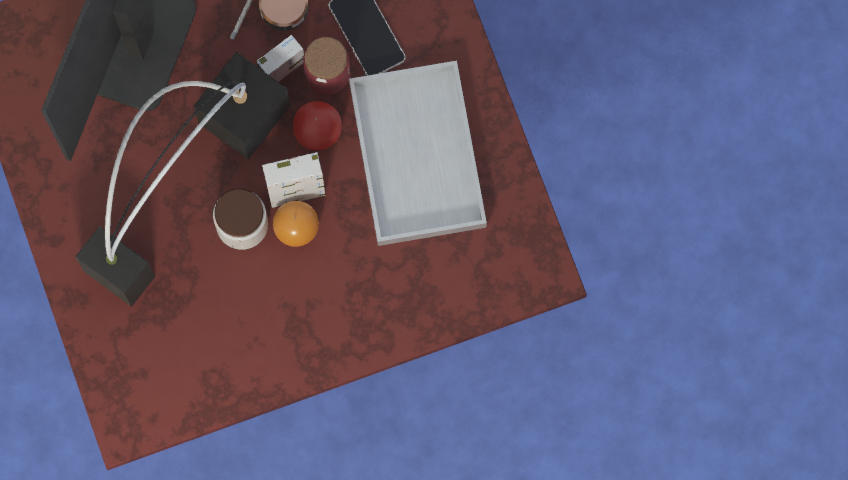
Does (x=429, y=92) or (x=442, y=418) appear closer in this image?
(x=429, y=92)

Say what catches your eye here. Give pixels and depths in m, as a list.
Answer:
- phone [368, 35]: 4.787 m
- box [294, 179]: 4.574 m

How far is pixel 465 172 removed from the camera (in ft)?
15.556

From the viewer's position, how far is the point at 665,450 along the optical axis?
17.491 ft

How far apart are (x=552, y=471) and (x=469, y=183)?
2.677 ft

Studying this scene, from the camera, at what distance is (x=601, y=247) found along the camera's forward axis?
5.416 m

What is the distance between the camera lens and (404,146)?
15.587ft

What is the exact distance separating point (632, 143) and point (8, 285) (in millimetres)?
1258

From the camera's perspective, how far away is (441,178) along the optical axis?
4.739 meters

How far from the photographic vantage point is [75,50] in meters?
4.351

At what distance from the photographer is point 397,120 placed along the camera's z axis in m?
4.760

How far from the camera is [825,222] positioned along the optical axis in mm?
5428

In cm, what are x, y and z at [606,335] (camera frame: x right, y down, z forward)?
(35.6, 18.6, 537.9)

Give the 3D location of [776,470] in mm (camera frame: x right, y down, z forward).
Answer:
(680, 445, 5324)

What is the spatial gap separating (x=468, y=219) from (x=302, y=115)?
33.5 cm

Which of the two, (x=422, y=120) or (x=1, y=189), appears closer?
(x=422, y=120)

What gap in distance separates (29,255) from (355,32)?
98.2 centimetres
